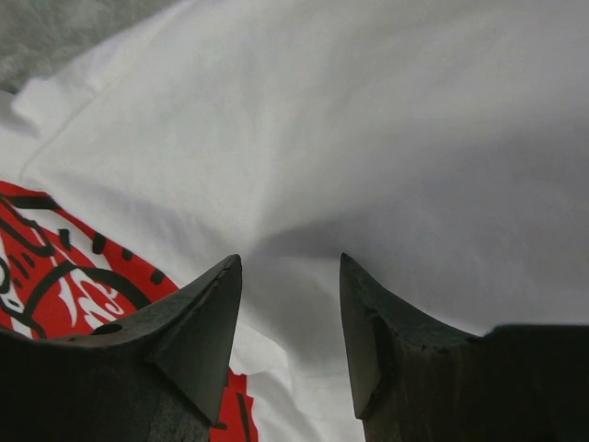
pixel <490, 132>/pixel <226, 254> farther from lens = pixel <226, 254>
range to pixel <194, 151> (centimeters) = 15.4
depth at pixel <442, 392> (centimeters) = 4.7
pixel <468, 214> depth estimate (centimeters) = 12.8
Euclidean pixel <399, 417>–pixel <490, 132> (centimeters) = 9.3
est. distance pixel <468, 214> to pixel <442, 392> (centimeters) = 9.4
